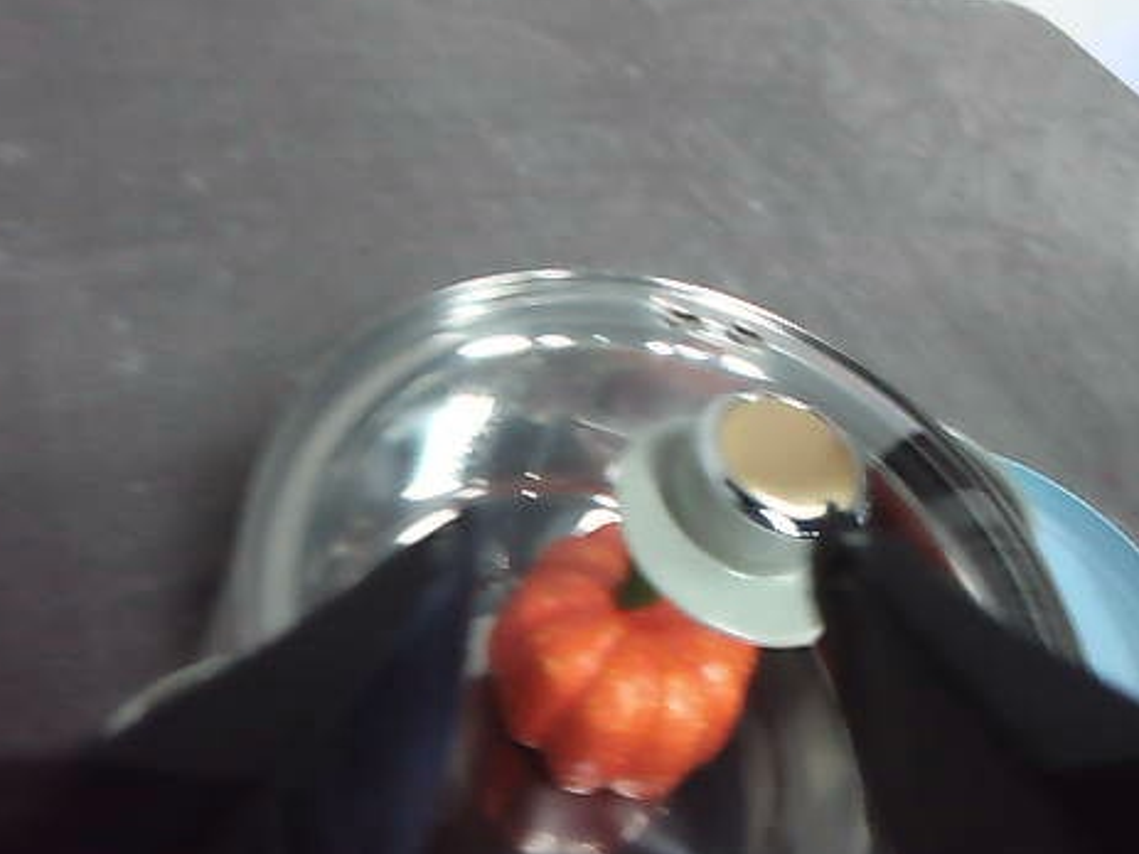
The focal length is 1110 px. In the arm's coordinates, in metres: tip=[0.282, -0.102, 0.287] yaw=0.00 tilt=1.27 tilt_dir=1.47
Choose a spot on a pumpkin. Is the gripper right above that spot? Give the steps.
Pumpkin: at (618, 673)
Where the gripper would land: below the image
Offset right in the image: about 0.040 m
Offset up in the image: about 0.090 m
Image right, in the arm's axes = (cos(yaw), sin(yaw)) = (cos(0.00), sin(0.00)) = (1.000, 0.000)
Image up, in the arm's axes = (-sin(yaw), cos(yaw)) = (0.000, 1.000)
Move = offset right * image right + offset up * image up = 0.040 * (1.000, 0.000) + 0.090 * (0.000, 1.000) = (0.040, 0.090) m
Goal = tip + move = (0.282, -0.102) + (0.040, 0.090) = (0.322, -0.012) m
Distance to move = sqrt(0.040^2 + 0.090^2) = 0.098 m
Lined up (within 0.02 m)? 0.098 >= 0.02, so no
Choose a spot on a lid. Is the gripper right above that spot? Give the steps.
Lid: at (483, 390)
Where the gripper would land: below the image
Offset right in the image: about -0.009 m
Offset up in the image: about 0.176 m
Image right, in the arm's axes = (cos(yaw), sin(yaw)) = (cos(0.00), sin(0.00)) = (1.000, 0.000)
Image up, in the arm's axes = (-sin(yaw), cos(yaw)) = (0.000, 1.000)
Move = offset right * image right + offset up * image up = -0.009 * (1.000, 0.000) + 0.176 * (0.000, 1.000) = (-0.009, 0.176) m
Goal = tip + move = (0.282, -0.102) + (-0.009, 0.176) = (0.273, 0.074) m
Distance to move = sqrt((-0.009)^2 + 0.176^2) = 0.176 m
Lined up (within 0.02 m)? 0.176 >= 0.02, so no
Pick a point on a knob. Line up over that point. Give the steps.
Knob: at (739, 510)
Where the gripper would land: below the image
Offset right in the image: about 0.048 m
Offset up in the image: about 0.088 m
Image right, in the arm's axes = (cos(yaw), sin(yaw)) = (cos(0.00), sin(0.00)) = (1.000, 0.000)
Image up, in the arm's axes = (-sin(yaw), cos(yaw)) = (0.000, 1.000)
Move = offset right * image right + offset up * image up = 0.048 * (1.000, 0.000) + 0.088 * (0.000, 1.000) = (0.048, 0.088) m
Goal = tip + move = (0.282, -0.102) + (0.048, 0.088) = (0.330, -0.014) m
Distance to move = sqrt(0.048^2 + 0.088^2) = 0.100 m
Already lined up (within 0.02 m)? 0.100 >= 0.02, so no
